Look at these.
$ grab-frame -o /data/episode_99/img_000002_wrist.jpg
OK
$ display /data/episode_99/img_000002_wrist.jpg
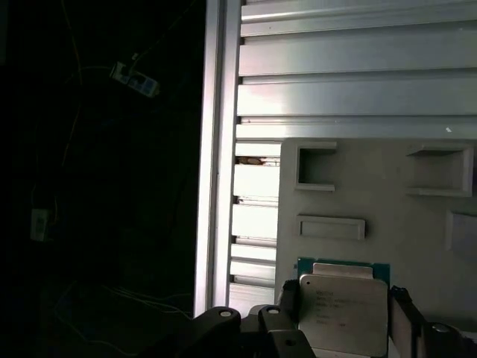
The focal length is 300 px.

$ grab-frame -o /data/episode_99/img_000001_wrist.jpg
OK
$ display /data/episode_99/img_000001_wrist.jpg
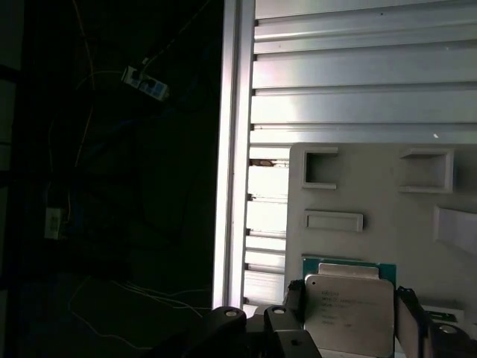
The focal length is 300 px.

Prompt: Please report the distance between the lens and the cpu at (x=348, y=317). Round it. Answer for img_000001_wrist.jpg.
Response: I'd estimate 15 centimeters.

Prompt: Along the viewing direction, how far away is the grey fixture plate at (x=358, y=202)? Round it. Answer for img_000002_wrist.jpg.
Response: Roughly 26 centimeters.

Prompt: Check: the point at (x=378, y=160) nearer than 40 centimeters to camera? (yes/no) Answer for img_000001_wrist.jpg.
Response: yes

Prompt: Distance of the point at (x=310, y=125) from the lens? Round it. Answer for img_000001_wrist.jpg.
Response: The depth is 32 centimeters.

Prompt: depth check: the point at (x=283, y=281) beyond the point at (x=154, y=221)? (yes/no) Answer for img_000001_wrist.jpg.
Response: no

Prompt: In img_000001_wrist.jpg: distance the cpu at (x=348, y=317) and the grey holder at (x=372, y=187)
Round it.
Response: Best guess: 18 centimeters.

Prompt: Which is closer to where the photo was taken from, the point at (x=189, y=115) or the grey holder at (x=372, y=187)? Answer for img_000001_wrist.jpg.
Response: Should be the grey holder at (x=372, y=187).

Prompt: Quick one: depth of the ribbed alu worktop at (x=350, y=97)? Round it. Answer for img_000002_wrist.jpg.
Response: Roughly 27 centimeters.

